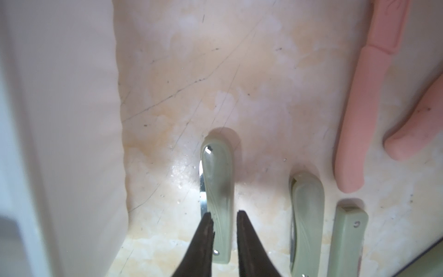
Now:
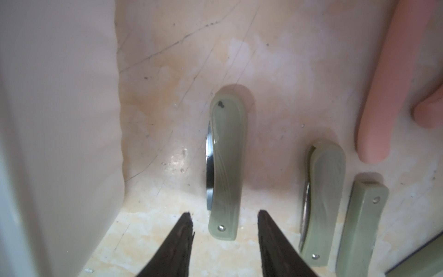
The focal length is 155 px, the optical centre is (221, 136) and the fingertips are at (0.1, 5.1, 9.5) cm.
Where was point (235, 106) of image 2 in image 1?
[222, 149]
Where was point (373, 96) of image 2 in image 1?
[344, 134]
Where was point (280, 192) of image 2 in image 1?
[268, 218]
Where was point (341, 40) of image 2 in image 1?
[313, 87]
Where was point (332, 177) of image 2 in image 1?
[312, 206]
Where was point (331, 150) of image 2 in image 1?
[309, 182]
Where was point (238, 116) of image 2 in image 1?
[225, 157]
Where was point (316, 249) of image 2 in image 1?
[305, 269]
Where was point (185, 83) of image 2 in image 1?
[179, 128]
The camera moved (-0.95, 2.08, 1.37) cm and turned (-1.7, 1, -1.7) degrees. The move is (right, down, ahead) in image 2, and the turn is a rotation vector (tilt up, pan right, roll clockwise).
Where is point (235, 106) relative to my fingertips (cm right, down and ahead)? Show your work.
In image 1: (222, 149)
Lens distortion: small
With the camera's turn undone = (222, 149) rotated by (1.7, -1, 1.7) degrees = (219, 144)
Parallax in y = 144 - 106 = 38 px
Pixels from centre = 144 - 136 = 8 px
Depth = (focal length · move down - pixels from centre · move ahead) / parallax = (155 · 2.08 - 8 · 1.37) / 38 = (322.4 - 10.96) / 38 = 311.44 / 38 = 8.2 cm
Right of the camera = (x - centre x) · depth / focal length = (235 - 221) · 8.2 / 155 = 0.7 cm
Down from the camera = (y - centre y) · depth / focal length = (106 - 136) · 8.2 / 155 = -1.6 cm
Offset = (right, down, depth) - fingertips = (0.7, -1.6, 8.2) - (0.1, 5.1, 9.5) = (0.6, -6.7, -1.3) cm
Would the fingertips close on that exact spot? no
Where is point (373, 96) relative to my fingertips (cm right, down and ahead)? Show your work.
In image 1: (344, 134)
Lens distortion: small
With the camera's turn undone = (344, 134) rotated by (1.7, -1, 1.7) degrees = (340, 133)
Parallax in y = 133 - 96 = 37 px
Pixels from centre = 133 - 136 = -3 px
Depth = (focal length · move down - pixels from centre · move ahead) / parallax = (155 · 2.08 - (-3) · 1.37) / 37 = (322.4 - (-4.11)) / 37 = 326.51 / 37 = 8.8 cm
Right of the camera ≈ 8.6 cm
Down from the camera ≈ -2.1 cm
Offset = (right, down, depth) - fingertips = (8.6, -2.1, 8.8) - (0.1, 5.1, 9.5) = (8.5, -7.2, -0.7) cm
Would the fingertips close on that exact spot? no
